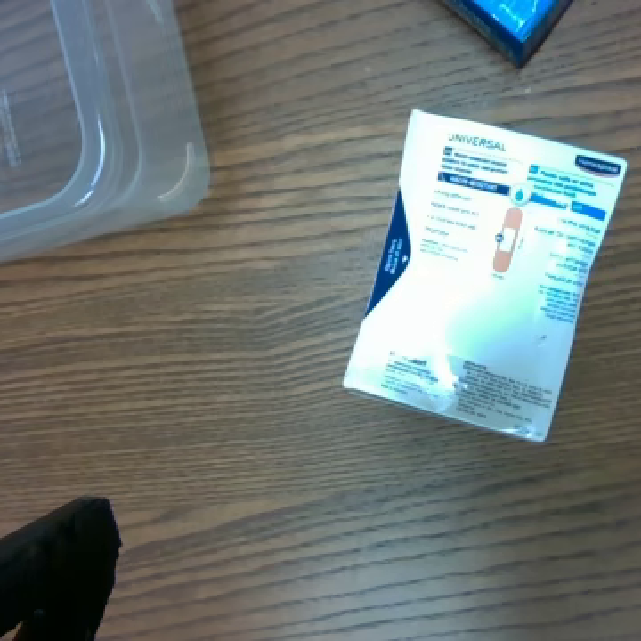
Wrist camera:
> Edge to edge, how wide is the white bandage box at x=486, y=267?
7.3cm.
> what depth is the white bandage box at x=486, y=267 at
21.0cm.
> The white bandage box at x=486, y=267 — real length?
10.6cm.
